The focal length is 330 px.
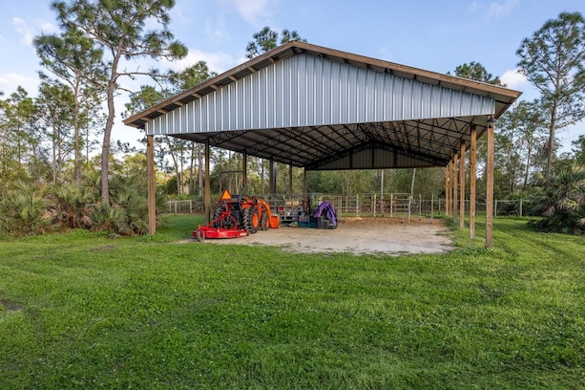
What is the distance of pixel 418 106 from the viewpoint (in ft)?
27.7

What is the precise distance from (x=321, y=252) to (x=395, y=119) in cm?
399

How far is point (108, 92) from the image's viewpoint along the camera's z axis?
12.3m

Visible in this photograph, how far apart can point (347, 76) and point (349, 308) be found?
22.3ft

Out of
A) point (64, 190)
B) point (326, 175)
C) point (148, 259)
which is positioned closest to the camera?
point (148, 259)

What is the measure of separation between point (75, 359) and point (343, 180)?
3480 centimetres

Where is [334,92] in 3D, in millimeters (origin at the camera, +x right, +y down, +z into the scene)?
(1168, -2846, 9132)

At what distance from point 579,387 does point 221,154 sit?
3879 centimetres

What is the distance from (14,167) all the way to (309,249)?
93.2 ft

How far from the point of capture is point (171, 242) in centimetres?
982

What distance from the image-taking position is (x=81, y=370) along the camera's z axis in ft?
9.04

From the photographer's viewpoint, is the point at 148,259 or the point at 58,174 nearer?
the point at 148,259

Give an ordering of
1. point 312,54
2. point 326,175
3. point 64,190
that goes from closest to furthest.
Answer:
1. point 312,54
2. point 64,190
3. point 326,175

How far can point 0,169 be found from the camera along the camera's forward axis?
82.0 feet

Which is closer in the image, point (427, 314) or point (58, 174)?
point (427, 314)

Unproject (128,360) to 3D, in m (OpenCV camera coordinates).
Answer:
(-1.44, 1.45, 2.90)

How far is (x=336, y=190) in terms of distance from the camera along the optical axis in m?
38.4

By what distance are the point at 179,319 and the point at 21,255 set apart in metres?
6.29

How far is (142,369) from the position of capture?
275 centimetres

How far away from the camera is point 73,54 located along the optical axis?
37.4 ft

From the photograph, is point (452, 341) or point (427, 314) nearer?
point (452, 341)

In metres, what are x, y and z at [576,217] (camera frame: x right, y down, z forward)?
(9.69, 0.76, 11.15)

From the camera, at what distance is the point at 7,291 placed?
499 centimetres
